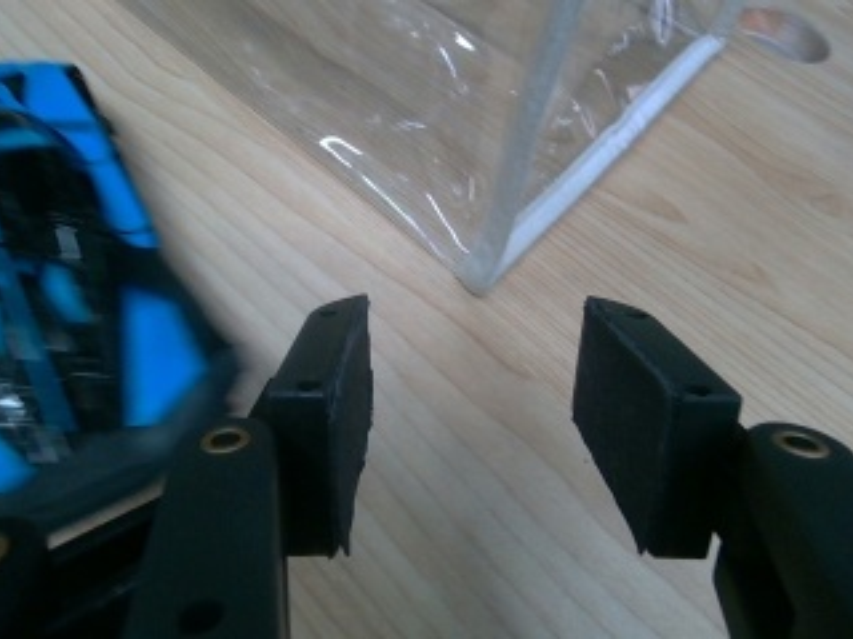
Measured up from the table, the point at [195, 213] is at 0.0 inches.
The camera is 5.5 inches above the table.
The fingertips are 1.7 inches off the table.
